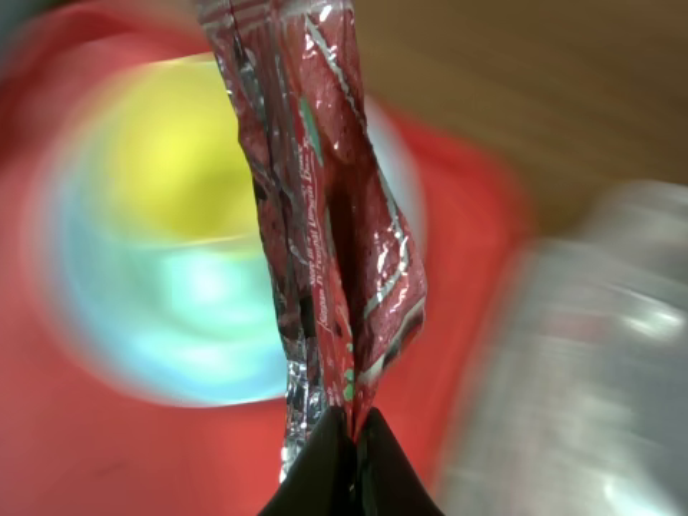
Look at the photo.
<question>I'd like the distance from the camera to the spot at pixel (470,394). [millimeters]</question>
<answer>approximately 240 mm</answer>
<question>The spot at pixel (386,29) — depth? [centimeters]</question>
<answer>approximately 28.9 cm</answer>
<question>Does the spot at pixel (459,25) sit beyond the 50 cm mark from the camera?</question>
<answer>no</answer>
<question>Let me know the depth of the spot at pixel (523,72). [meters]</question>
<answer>approximately 0.288 m</answer>
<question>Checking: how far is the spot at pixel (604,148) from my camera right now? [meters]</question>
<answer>approximately 0.281 m</answer>
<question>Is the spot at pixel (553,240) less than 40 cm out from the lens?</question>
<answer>yes</answer>
